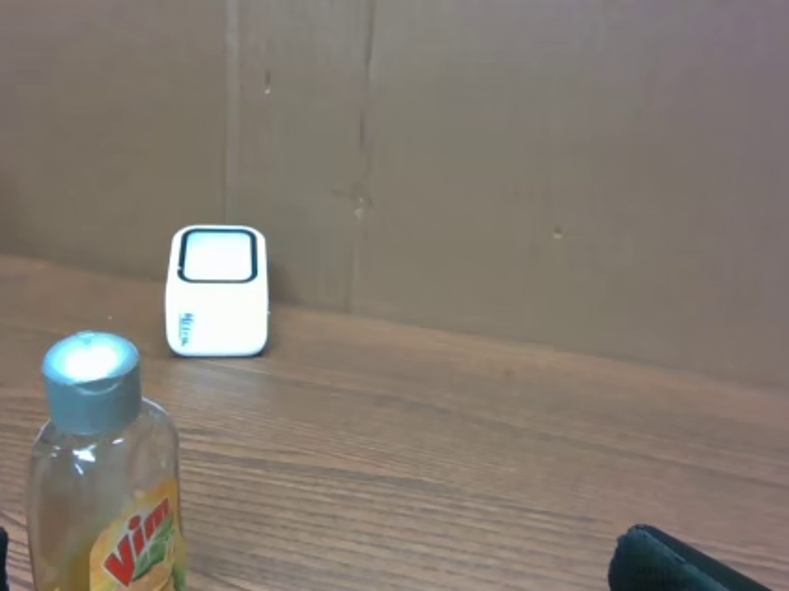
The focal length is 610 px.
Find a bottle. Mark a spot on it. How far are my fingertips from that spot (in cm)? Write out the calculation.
Where the fingertips would meet: pixel (323, 555), depth ≈ 9.5 cm
Bottle: pixel (103, 491), depth ≈ 21.3 cm
Forward = object depth − fingertip depth = 21.3 − 9.5 = 11.8 cm
Right of the fingertips ≈ -7.8 cm
Down from the fingertips ≈ 2.1 cm
Distance = √(forward² + right² + down²) = √(11.8² + (-7.8)² + 2.1²) = 14.3 cm
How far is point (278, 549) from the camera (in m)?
0.34
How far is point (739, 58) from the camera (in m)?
0.47
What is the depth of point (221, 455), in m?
0.42
